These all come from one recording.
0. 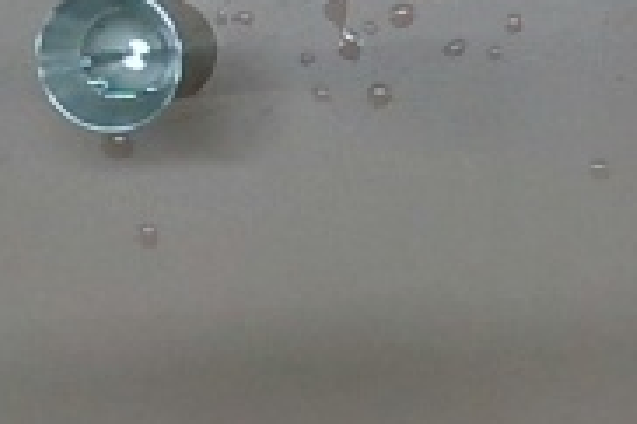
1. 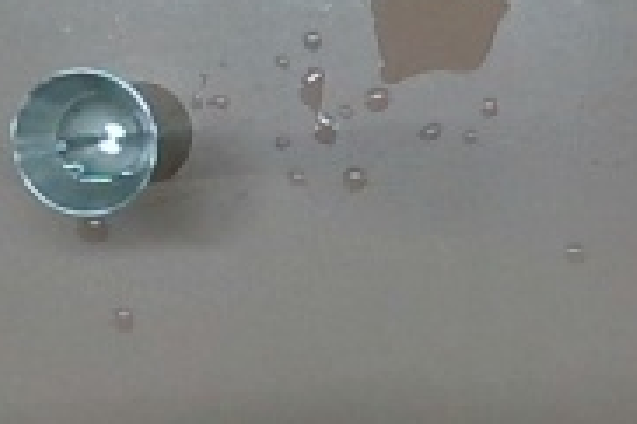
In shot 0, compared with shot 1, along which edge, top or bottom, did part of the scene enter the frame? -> bottom
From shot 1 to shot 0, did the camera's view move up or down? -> down
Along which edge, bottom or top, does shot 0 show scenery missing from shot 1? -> bottom
